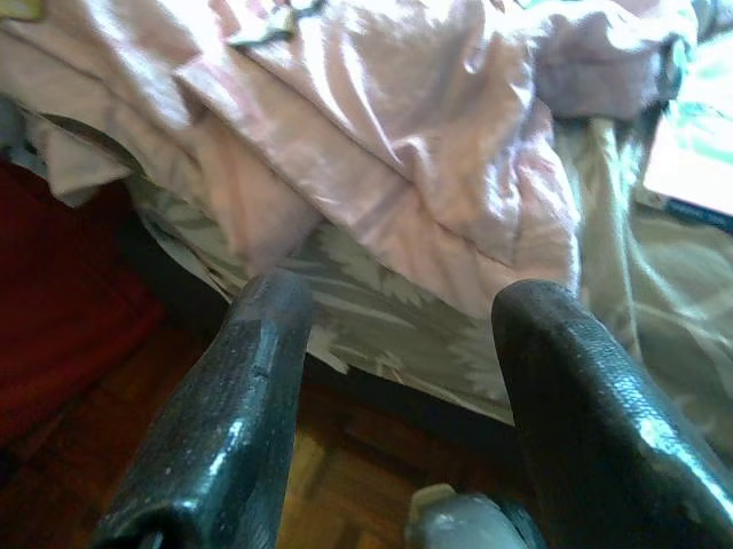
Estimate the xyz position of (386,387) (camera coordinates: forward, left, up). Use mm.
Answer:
(535, -25, -131)

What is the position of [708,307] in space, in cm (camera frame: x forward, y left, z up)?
(29.7, -22.4, -2.2)

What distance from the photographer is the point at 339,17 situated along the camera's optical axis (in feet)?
1.039

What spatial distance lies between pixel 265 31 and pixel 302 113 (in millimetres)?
69

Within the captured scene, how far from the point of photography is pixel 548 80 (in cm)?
31.0

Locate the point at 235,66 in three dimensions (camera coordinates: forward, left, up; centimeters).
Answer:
(31.7, 8.9, 14.3)

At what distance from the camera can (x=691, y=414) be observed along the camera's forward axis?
1.092 feet

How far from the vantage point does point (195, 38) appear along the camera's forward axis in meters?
0.344

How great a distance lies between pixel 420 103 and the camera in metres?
0.312

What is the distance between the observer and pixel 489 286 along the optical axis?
0.300 meters

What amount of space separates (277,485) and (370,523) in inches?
23.85

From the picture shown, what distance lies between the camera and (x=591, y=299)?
306 mm

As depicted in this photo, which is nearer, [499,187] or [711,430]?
[499,187]

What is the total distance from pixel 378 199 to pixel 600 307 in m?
0.166

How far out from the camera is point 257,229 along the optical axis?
330mm

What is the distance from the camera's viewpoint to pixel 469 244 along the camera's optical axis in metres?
0.303

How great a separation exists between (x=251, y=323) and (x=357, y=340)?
1.326ft

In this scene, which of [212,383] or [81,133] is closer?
[212,383]

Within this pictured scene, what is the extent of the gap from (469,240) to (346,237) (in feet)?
0.330

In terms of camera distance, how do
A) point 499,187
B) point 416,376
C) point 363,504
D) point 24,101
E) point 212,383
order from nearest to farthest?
point 212,383, point 499,187, point 24,101, point 416,376, point 363,504

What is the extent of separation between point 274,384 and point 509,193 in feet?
0.842

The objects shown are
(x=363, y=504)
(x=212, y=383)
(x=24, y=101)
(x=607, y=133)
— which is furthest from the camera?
(x=363, y=504)

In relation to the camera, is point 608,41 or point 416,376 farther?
point 416,376
